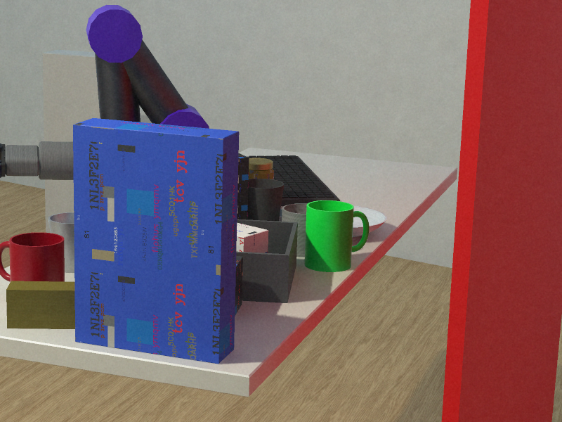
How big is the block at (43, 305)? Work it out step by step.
True size ≈ 9.3 cm
Endpoints: (6, 305), (74, 305)
Size in pixels = 74 - 6 = 68 px
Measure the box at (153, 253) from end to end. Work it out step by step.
True size ≈ 30.3 cm
Endpoints: (151, 353), (156, 124)
Size in pixels = sqrt((156 - 151)^2 + (353 - 124)^2) = 229 px
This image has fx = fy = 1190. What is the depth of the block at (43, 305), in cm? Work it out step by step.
Depth = focal length * true size / size in pixels = 1190 * 9.3 / 68 = 162.8 cm
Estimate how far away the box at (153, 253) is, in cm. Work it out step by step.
Depth = focal length * true size / size in pixels = 1190 * 30.3 / 229 = 157.5 cm
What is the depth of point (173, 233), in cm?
152.8
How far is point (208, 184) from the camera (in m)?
1.497
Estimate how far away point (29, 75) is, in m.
6.163
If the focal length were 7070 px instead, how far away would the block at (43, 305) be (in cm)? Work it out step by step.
Depth = focal length * true size / size in pixels = 7070 * 9.3 / 68 = 966.9 cm
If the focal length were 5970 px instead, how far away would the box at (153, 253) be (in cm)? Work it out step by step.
Depth = focal length * true size / size in pixels = 5970 * 30.3 / 229 = 789.9 cm
